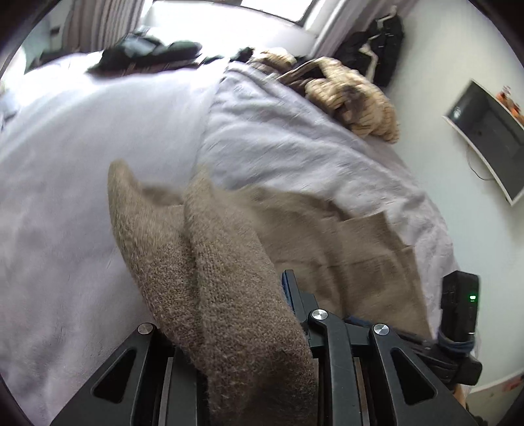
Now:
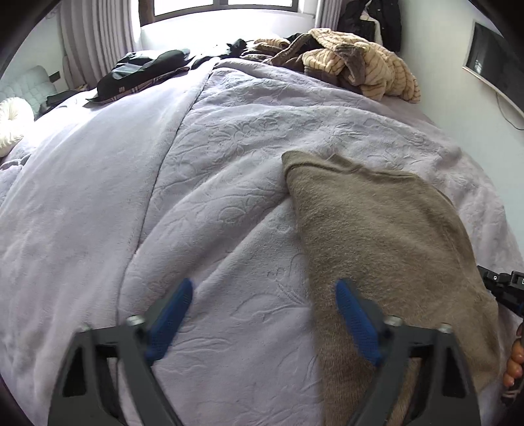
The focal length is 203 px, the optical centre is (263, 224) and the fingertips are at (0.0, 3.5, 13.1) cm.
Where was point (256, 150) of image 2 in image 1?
[281, 175]
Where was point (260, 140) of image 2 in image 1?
[285, 166]
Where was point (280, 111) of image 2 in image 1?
[297, 142]
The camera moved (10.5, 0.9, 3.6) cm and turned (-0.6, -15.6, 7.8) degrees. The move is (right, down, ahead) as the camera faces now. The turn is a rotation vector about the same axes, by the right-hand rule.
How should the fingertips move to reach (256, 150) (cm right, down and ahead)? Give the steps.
Match in image 1: (281, 175)
Lens distortion: small
Without the rotation = (281, 175) rotated by (0.6, 15.6, -7.8) degrees = (332, 164)
Shift in x = 332 - 256 = 76 px
Pixels from centre = 332 - 263 = 69 px
Depth = (focal length * move right - pixels from centre * move ahead) / shift = (203 * 10.5 - 69 * 3.6) / 76 = (2131.5 - 248.4) / 76 = 1883.1 / 76 = 24.8 cm
Right of the camera ≈ -1.0 cm
Down from the camera ≈ -9.4 cm
Offset = (right, down, depth) - fingertips = (-1.0, -9.4, 24.8) - (0.0, 3.5, 13.1) = (-1.0, -12.9, 11.7) cm
Is that point where the fingertips would close? no
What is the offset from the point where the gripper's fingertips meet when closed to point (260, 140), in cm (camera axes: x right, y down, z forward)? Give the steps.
Match in image 1: (285, 166)
Lens distortion: small
Without the rotation = (285, 166) rotated by (0.6, 15.6, -7.8) degrees = (335, 153)
Shift in x = 335 - 260 = 75 px
Pixels from centre = 335 - 263 = 72 px
Depth = (focal length * move right - pixels from centre * move ahead) / shift = (203 * 10.5 - 72 * 3.6) / 75 = (2131.5 - 259.2) / 75 = 1872.3 / 75 = 25.0 cm
Right of the camera ≈ -0.4 cm
Down from the camera ≈ -11.0 cm
Offset = (right, down, depth) - fingertips = (-0.4, -11.0, 25.0) - (0.0, 3.5, 13.1) = (-0.4, -14.5, 11.9) cm
Is that point where the fingertips would close? no
